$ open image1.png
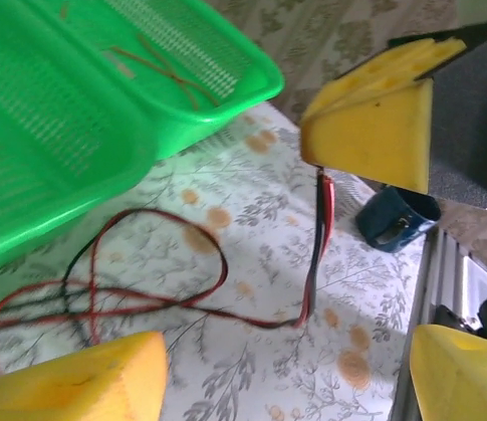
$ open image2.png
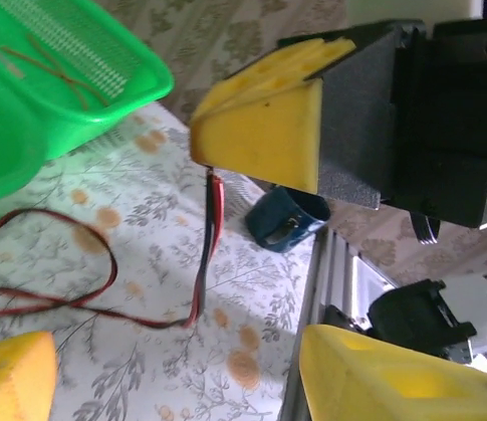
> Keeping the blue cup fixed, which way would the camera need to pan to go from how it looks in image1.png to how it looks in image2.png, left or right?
Right
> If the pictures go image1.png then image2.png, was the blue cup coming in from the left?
No
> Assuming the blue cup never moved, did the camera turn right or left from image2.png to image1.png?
Left
